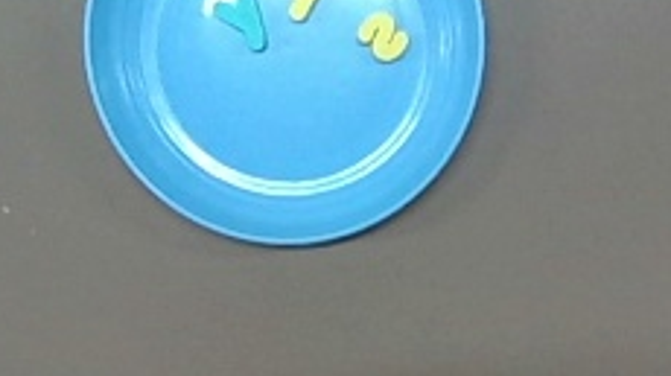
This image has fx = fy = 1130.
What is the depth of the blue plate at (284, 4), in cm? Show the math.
Physical size ≈ 19.7 cm
Opposite edges: (86, 40), (482, 40)
Size in the image = 482 − 86 = 396 px
Distance from the camera = focal length × physical size ÷ size in the image = 1130 × 19.7 ÷ 396 = 56.2 cm
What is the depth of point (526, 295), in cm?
60.1
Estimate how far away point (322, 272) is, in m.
0.599
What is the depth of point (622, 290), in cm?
60.1
